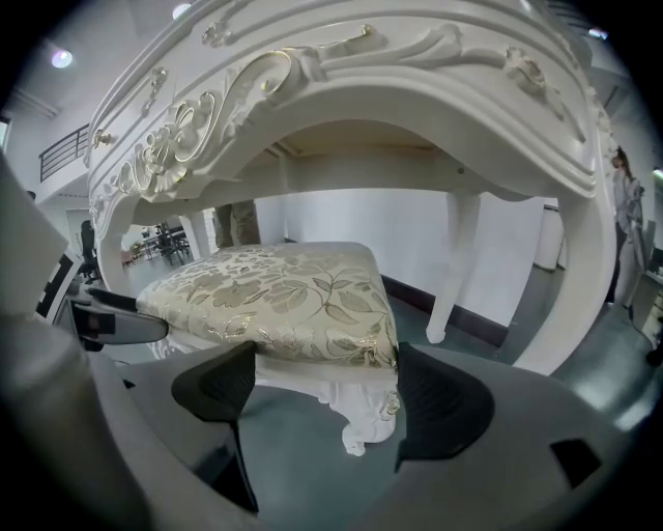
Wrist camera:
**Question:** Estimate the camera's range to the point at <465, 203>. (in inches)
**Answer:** About 13 inches from the camera.

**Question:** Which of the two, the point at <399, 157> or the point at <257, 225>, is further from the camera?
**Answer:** Farther: the point at <257, 225>

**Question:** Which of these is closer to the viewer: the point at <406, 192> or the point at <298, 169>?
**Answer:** The point at <298, 169>.

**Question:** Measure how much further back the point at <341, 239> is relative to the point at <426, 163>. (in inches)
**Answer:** Approximately 36 inches.

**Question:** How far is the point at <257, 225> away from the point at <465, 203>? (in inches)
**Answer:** I'd say 66 inches.

